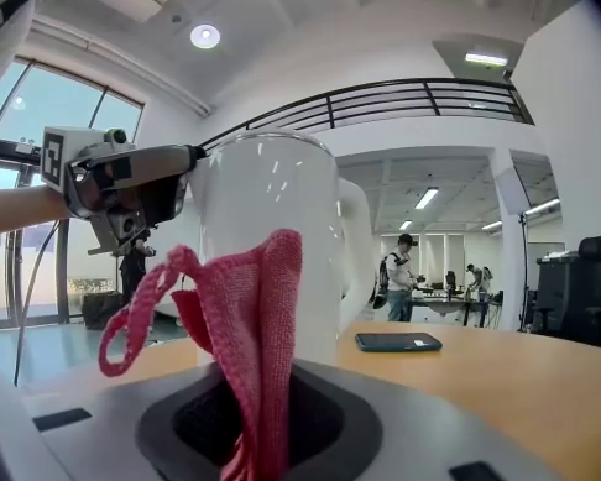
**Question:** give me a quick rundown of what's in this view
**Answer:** A pinkish-red cloth with a loop is in the gripper up close, with a big glossy white vessel with a handle right behind it on a wooden table. Another robotic gripper reaches in from the left. The background is a bright, high-ceilinged room with a railed upper level and a few people standing around.

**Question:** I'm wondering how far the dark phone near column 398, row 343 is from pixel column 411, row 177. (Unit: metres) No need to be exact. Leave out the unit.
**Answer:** 3.9

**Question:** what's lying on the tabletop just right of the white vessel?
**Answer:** A dark phone.

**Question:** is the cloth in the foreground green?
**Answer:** No, it's pinkish-red.

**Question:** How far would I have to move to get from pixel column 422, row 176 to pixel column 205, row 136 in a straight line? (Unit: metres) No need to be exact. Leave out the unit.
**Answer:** 4.8

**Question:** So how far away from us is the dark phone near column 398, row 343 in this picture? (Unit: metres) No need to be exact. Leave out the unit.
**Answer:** 0.4

